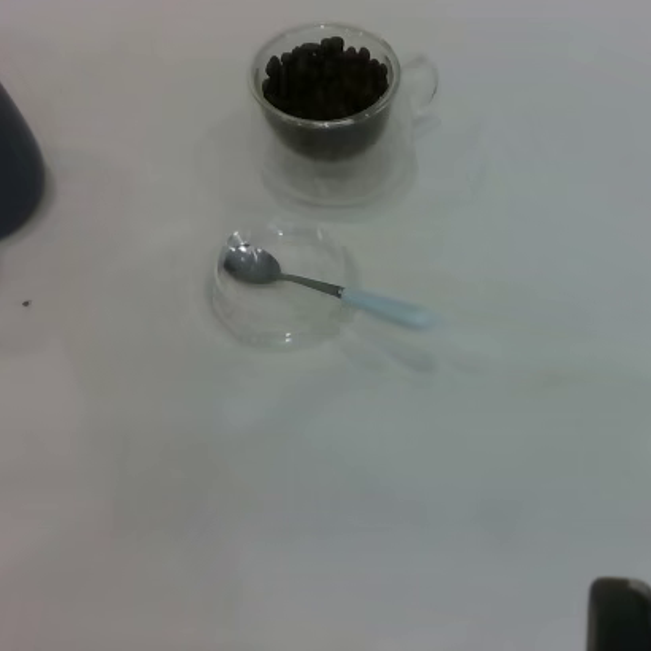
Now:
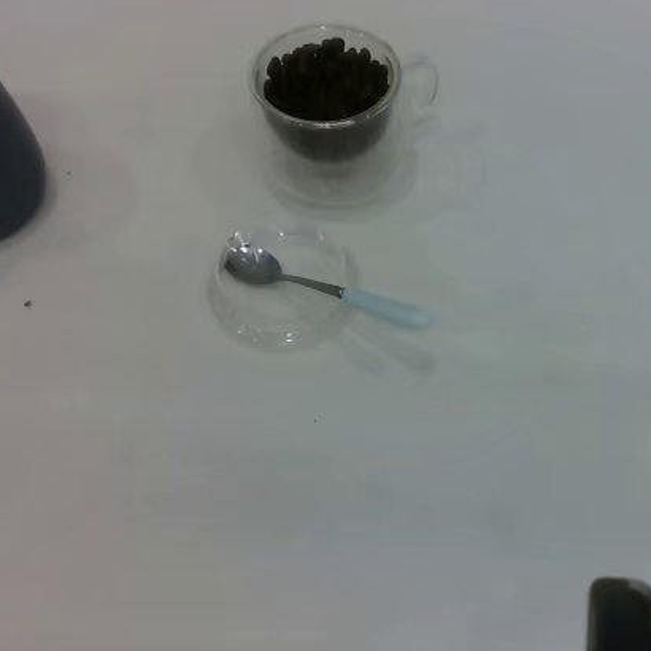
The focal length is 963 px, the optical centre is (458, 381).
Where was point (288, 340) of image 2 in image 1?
[286, 340]
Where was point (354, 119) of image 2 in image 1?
[354, 119]
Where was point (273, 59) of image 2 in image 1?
[272, 58]
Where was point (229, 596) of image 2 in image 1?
[228, 597]
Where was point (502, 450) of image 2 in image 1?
[501, 450]
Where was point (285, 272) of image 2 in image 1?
[284, 271]
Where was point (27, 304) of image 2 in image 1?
[25, 303]
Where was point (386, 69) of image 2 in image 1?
[385, 68]
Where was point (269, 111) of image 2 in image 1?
[267, 111]
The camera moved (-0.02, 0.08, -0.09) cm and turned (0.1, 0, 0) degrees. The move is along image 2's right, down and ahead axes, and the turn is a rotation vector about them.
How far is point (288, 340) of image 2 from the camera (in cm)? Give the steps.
Same point in image 1: (286, 340)
Lens distortion: small
Corrected for the turn = (286, 340) rotated by (-0.1, 0, 0) degrees = (286, 342)
Disparity in x = 286 - 288 = -2 px, too small to triangulate
Depth by eye ≈ 55.2 cm
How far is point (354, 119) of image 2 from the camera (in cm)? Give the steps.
Same point in image 1: (354, 119)
Lens distortion: small
Corrected for the turn = (354, 119) rotated by (-0.1, 0, 0) degrees = (354, 121)
Disparity in y = 121 - 119 = 2 px, too small to triangulate
Depth by eye ≈ 54.2 cm
